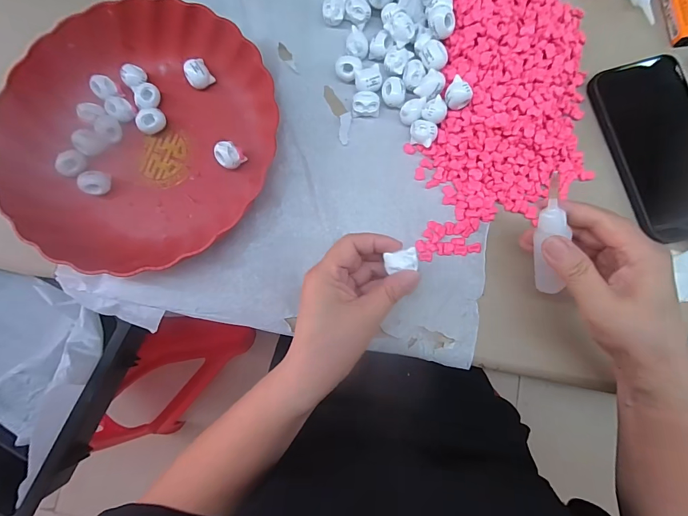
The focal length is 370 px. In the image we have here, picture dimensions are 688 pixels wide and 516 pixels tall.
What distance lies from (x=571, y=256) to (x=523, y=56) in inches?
7.35

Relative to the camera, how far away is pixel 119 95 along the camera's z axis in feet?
1.16

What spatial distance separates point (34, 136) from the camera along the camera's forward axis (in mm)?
335

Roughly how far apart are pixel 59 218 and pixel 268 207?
0.18 metres

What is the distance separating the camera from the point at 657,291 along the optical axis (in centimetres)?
22.0

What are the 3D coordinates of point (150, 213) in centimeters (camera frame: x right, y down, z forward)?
(-18.0, -4.1, 34.4)

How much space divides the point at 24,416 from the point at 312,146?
24.69 inches

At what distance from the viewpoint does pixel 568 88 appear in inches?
13.12

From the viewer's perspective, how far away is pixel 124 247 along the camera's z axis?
334 mm

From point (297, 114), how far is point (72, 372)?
432 millimetres

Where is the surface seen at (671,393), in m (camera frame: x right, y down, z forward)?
(0.212, 0.087, 0.231)

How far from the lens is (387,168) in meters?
0.34

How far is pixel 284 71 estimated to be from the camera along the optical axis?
352 millimetres

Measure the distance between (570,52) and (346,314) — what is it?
0.31m

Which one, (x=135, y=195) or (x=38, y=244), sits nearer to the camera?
(x=38, y=244)

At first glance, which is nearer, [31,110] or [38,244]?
[38,244]

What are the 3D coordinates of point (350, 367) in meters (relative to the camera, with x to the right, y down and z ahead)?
(0.005, 0.080, 0.266)

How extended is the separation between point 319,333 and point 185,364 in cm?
122.3

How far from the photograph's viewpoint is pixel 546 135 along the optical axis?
31.4 centimetres

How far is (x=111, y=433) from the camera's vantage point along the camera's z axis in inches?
36.01

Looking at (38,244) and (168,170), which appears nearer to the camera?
(38,244)
